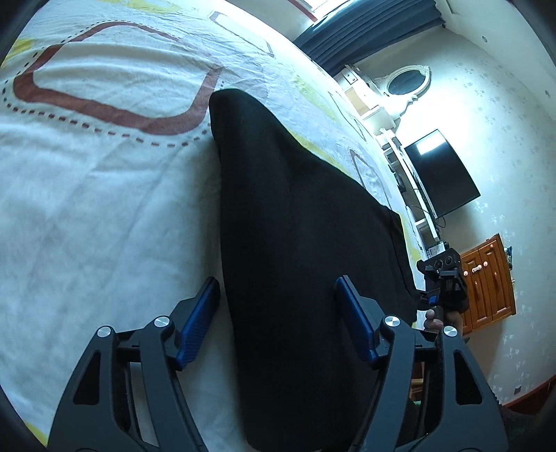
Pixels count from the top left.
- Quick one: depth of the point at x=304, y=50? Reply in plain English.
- Measured from the camera, the point at x=304, y=50 is 2128 millimetres away.
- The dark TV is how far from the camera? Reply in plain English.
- Seen from the camera, the dark TV lies at a depth of 1515 millimetres.
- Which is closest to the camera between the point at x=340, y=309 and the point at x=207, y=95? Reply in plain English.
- Of the two, the point at x=340, y=309 and the point at x=207, y=95, the one nearest the camera is the point at x=340, y=309.
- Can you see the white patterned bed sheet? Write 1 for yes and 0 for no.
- 1
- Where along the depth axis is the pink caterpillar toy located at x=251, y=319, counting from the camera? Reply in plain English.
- I can't spot any pink caterpillar toy.
